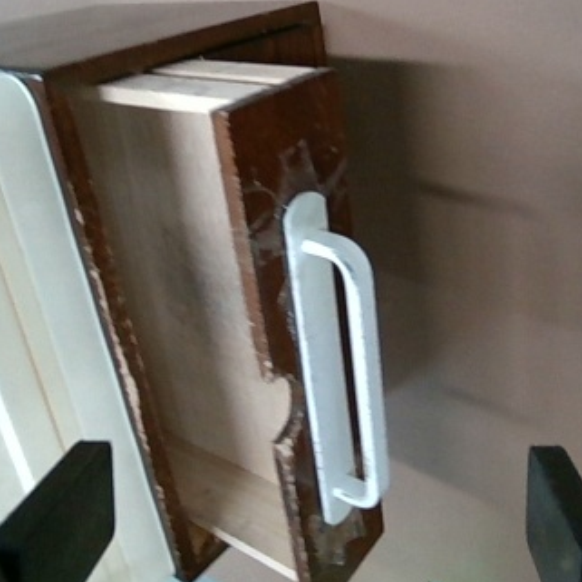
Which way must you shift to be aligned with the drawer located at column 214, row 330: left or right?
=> Left.
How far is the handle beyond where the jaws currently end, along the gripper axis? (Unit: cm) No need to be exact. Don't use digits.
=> Twenty-one centimetres.
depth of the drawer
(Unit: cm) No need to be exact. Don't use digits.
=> Forty-four centimetres.
